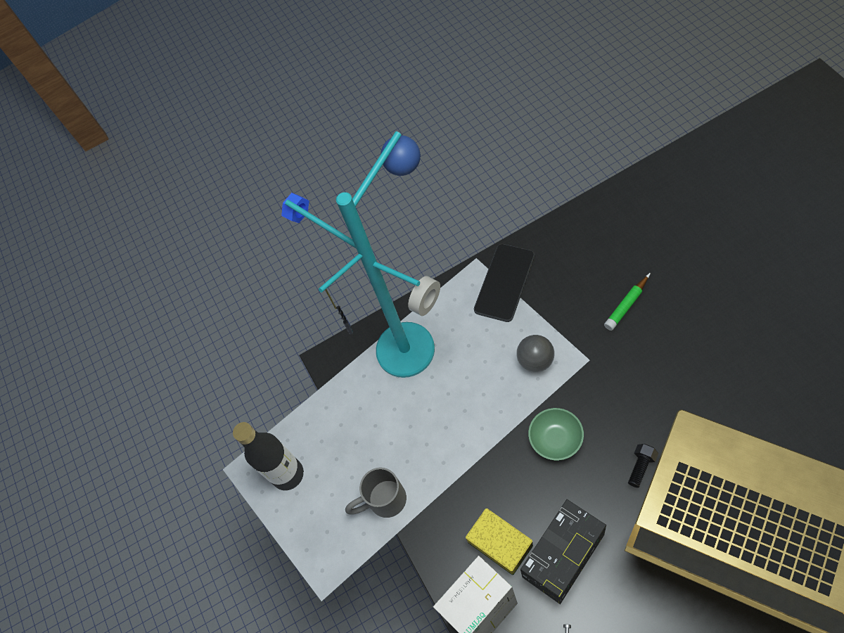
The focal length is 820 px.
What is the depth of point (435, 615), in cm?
190.9
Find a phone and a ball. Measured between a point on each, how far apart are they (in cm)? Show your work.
Phone: at (504, 283), depth ~ 154.2 cm
Ball: at (535, 353), depth ~ 140.7 cm
Difference across the image ~ 13.3 cm
Depth difference = 154.2 - 140.7 = 13.5 cm
Total distance = sqrt(difference across the image**2 + depth difference**2) = sqrt(13.3**2 + 13.5**2) = 19.0 cm
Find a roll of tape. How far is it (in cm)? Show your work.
Position in the image: (424, 296)
Opposite edges: (416, 312), (433, 278)
Span in the image = sqrt((433 - 416)**2 + (312 - 278)**2) = 38 px
Actual span ~ 5.6 cm
Depth = focal length * actual span / span in the image = 820 * 5.6 / 38 = 120.8 cm
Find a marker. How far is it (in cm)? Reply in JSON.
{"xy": [625, 304], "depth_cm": 147.3}
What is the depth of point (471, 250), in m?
2.344
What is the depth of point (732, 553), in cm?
126.2
